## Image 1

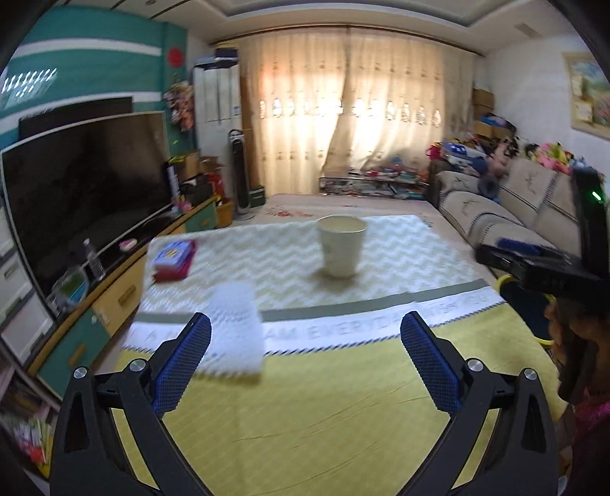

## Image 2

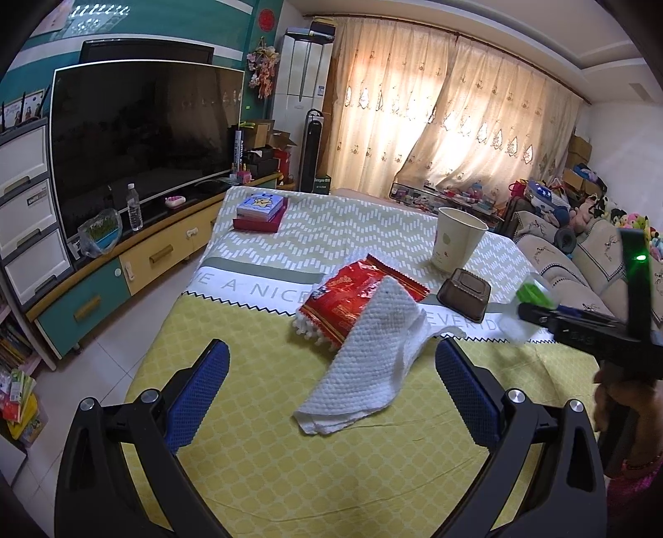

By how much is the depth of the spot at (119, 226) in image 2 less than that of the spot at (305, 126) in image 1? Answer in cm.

167.0 cm

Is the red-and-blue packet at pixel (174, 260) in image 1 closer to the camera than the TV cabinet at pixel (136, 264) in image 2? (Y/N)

Y

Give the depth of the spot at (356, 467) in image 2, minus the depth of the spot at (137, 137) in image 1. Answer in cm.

-112.8 cm

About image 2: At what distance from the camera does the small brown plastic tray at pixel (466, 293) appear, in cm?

around 26.9 cm

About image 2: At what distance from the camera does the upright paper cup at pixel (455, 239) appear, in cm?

around 32.2 cm

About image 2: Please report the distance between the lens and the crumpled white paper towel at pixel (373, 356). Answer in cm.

around 17.7 cm

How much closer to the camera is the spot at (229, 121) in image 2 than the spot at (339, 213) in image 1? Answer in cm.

46.2 cm

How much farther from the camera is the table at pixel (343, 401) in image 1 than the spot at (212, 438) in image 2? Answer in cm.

6.2 cm

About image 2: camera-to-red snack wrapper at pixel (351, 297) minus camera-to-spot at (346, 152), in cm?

around -245.8 cm

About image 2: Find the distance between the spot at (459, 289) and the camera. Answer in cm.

around 27.5 cm

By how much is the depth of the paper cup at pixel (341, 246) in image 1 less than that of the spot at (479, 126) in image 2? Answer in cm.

172.9 cm

